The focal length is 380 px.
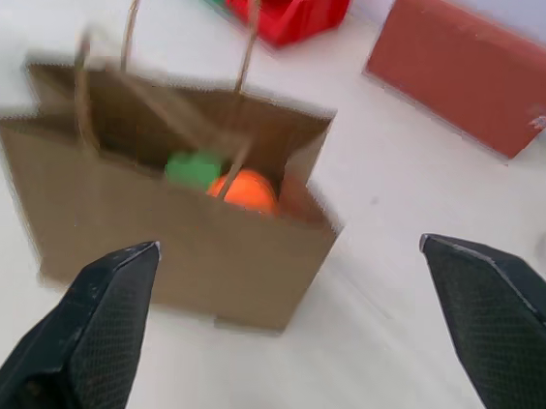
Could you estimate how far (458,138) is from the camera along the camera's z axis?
523mm

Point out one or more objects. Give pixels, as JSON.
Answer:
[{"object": "bag", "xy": [168, 224]}]

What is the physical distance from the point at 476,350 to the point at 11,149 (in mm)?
208

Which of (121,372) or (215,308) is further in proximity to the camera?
(215,308)

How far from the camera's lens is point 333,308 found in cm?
30.6

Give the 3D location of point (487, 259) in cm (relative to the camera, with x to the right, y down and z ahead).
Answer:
(4.3, 1.1, 7.7)

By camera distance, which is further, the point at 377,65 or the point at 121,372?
the point at 377,65

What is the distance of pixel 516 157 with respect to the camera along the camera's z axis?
20.63 inches

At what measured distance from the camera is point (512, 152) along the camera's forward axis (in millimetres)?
519

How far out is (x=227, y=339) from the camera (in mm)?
270

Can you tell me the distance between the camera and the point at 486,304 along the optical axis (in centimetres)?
7.7

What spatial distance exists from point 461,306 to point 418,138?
45.6 cm

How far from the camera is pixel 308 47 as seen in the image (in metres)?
0.575

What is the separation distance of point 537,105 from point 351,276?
1.127 feet

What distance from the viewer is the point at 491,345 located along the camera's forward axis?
7.6 cm

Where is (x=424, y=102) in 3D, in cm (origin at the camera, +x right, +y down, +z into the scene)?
(21.4, -14.4, 55.2)

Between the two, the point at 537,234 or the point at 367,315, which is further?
the point at 537,234
